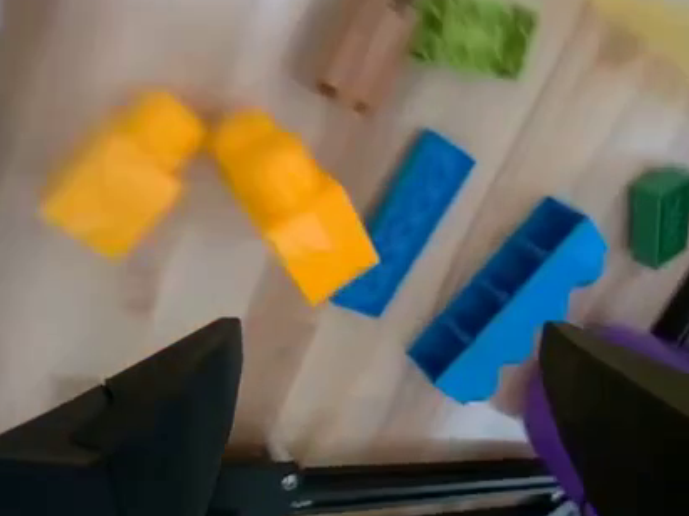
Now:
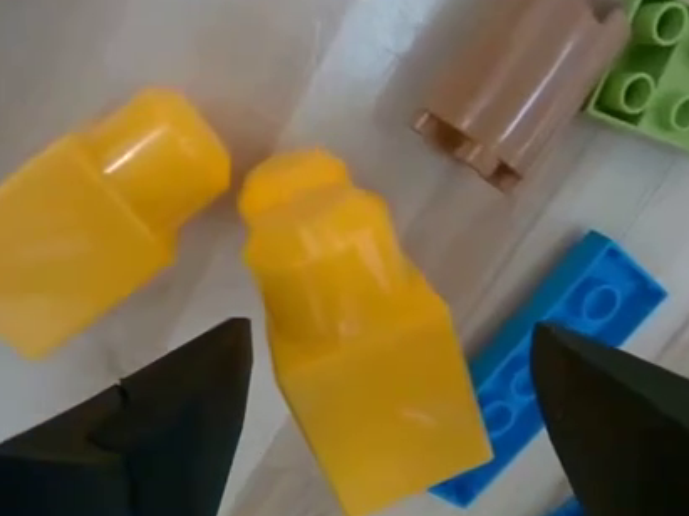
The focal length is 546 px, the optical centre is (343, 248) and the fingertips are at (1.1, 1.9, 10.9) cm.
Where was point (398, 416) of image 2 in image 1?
[326, 250]
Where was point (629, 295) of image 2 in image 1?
[454, 166]
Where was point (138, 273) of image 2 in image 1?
[167, 200]
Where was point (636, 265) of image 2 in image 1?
[455, 146]
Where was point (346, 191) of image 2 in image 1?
[276, 138]
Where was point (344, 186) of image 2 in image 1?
[275, 135]
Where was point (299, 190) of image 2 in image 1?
[250, 141]
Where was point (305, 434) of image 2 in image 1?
[279, 264]
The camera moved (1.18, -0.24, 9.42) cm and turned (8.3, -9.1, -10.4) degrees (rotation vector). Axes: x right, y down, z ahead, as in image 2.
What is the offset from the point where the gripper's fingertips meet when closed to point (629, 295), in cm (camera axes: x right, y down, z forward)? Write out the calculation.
Match in image 1: (454, 166)
Lens distortion: small
Corrected for the turn = (454, 166) rotated by (-8.3, 9.1, 10.4) degrees = (553, 274)
Shift in x = 553 − 629 = -76 px
Pixels from centre = 553 − 343 = 210 px
Depth = (focal length × move right − pixels from centre × move ahead) ÷ shift = (546 × 1.18 − 210 × 9.42) ÷ (-76) = (644.28 − 1978.2) ÷ (-76) = -1333.92 ÷ (-76) = 17.6 cm
Right of the camera = (x − centre x) × depth ÷ focal length = (629 − 343) × 17.6 ÷ 546 = 9.2 cm
Down from the camera = (y − centre y) × depth ÷ focal length = (295 − 248) × 17.6 ÷ 546 = 1.5 cm
Offset = (right, down, depth) − fingertips = (9.2, 1.5, 17.6) − (1.1, 1.9, 10.9) = (8.1, -0.4, 6.7) cm
Would the fingertips close on that exact spot? no
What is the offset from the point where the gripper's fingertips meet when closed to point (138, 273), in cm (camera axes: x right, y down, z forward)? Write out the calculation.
Match in image 1: (167, 200)
Lens distortion: small
Corrected for the turn = (167, 200) rotated by (-8.3, 9.1, 10.4) degrees = (263, 257)
Shift in x = 263 − 138 = 125 px
Pixels from centre = 263 − 343 = -80 px
Depth = (focal length × move right − pixels from centre × move ahead) ÷ shift = (546 × 1.18 − (-80) × 9.42) ÷ 125 = (644.28 − (-753.6)) ÷ 125 = 1397.88 ÷ 125 = 11.2 cm
Right of the camera = (x − centre x) × depth ÷ focal length = (138 − 343) × 11.2 ÷ 546 = -4.2 cm
Down from the camera = (y − centre y) × depth ÷ focal length = (273 − 248) × 11.2 ÷ 546 = 0.5 cm
Offset = (right, down, depth) − fingertips = (-4.2, 0.5, 11.2) − (1.1, 1.9, 10.9) = (-5.3, -1.4, 0.3) cm
Would the fingertips close on that exact spot? no
